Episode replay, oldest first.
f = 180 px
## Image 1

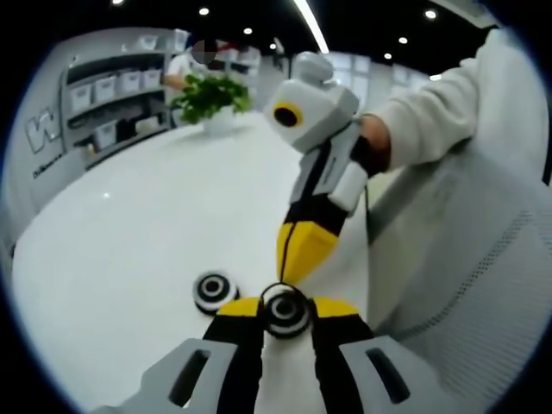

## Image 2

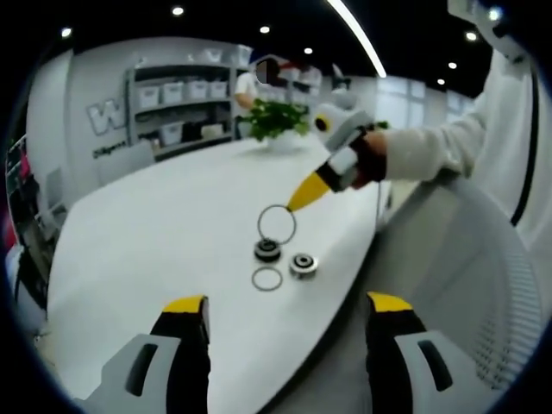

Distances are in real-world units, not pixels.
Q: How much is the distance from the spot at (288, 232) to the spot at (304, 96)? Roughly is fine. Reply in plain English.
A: From the spot at (288, 232) to the spot at (304, 96) it is 4127 mm.
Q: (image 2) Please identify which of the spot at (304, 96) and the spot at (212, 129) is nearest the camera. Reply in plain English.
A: In the comparison between the spot at (304, 96) and the spot at (212, 129), the closer to the camera is the spot at (212, 129).
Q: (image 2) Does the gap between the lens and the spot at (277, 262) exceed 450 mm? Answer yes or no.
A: No.
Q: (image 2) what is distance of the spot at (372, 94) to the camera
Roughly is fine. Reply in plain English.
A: From where the picture was taken, the spot at (372, 94) is about 3793 mm away.
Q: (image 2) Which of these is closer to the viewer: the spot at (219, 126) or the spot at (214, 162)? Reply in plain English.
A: Of the spot at (219, 126) and the spot at (214, 162), the lower depth value goes to the spot at (214, 162).
